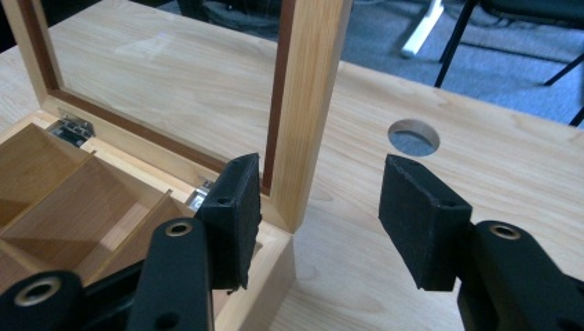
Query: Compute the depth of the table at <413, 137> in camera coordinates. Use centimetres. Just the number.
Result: 31.0
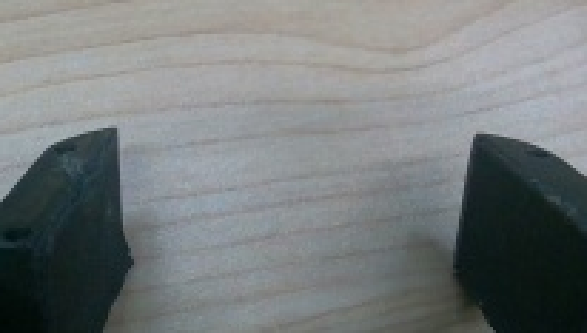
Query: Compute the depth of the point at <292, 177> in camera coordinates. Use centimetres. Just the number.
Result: 11.5
